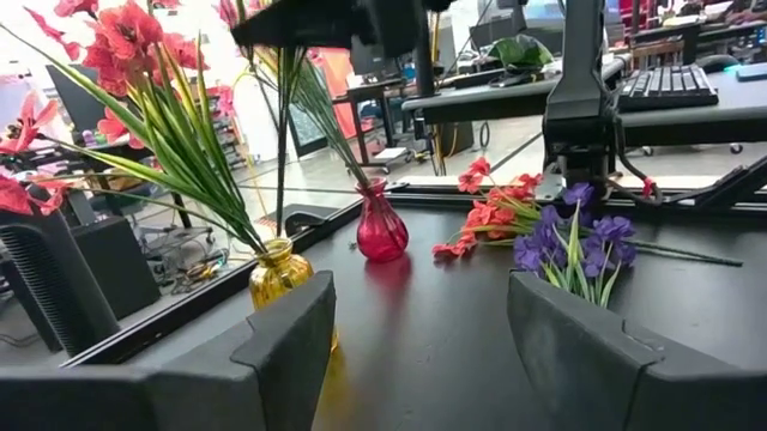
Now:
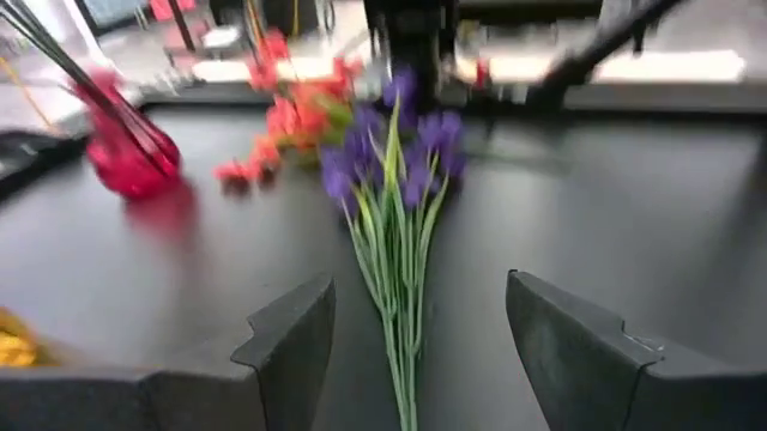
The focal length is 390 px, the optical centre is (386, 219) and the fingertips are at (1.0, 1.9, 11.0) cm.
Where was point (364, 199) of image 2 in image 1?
[551, 270]
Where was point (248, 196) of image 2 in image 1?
[453, 266]
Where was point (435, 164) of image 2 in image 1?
[609, 251]
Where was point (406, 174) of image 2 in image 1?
[585, 256]
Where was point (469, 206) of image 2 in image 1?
[640, 283]
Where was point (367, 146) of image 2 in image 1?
[552, 235]
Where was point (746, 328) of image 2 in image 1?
out of view
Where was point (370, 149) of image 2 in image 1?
[555, 236]
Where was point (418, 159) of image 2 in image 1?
[595, 247]
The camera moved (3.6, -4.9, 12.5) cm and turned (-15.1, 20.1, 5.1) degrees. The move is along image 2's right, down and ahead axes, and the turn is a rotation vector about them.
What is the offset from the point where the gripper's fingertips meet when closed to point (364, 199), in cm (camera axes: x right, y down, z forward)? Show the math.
Match in image 1: (551, 270)
Lens distortion: small
Without the rotation = (551, 270) rotated by (15.1, -20.1, -5.1) degrees = (404, 158)
Disparity in y = 158 − 199 = -41 px
Pixels from centre = 158 − 219 = -61 px
Depth = (focal length × move down − pixels from centre × move ahead) ÷ disparity = (390 × (-4.9) − (-61) × 12.5) ÷ (-41) = (-1911 − (-762.5)) ÷ (-41) = -1148.5 ÷ (-41) = 28.0 cm
Right of the camera = (x − centre x) × depth ÷ focal length = (364 − 386) × 28.0 ÷ 390 = -1.6 cm
Down from the camera = (y − centre y) × depth ÷ focal length = (199 − 219) × 28.0 ÷ 390 = -1.4 cm
Offset = (right, down, depth) − fingertips = (-1.6, -1.4, 28.0) − (1.0, 1.9, 11.0) = (-2.6, -3.3, 17.0) cm
Is that point where the fingertips would close? no
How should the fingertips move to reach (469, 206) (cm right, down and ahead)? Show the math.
Match in image 1: (640, 283)
Lens distortion: small
Without the rotation = (640, 283) rotated by (15.1, -20.1, -5.1) degrees = (475, 163)
Disparity in y = 163 − 206 = -43 px
Pixels from centre = 163 − 219 = -56 px
Depth = (focal length × move down − pixels from centre × move ahead) ÷ disparity = (390 × (-4.9) − (-56) × 12.5) ÷ (-43) = (-1911 − (-700)) ÷ (-43) = -1211 ÷ (-43) = 28.2 cm
Right of the camera = (x − centre x) × depth ÷ focal length = (469 − 386) × 28.2 ÷ 390 = 6.0 cm
Down from the camera = (y − centre y) × depth ÷ focal length = (206 − 219) × 28.2 ÷ 390 = -0.9 cm
Offset = (right, down, depth) − fingertips = (6.0, -0.9, 28.2) − (1.0, 1.9, 11.0) = (5.0, -2.8, 17.2) cm
Is that point where the fingertips would close? no
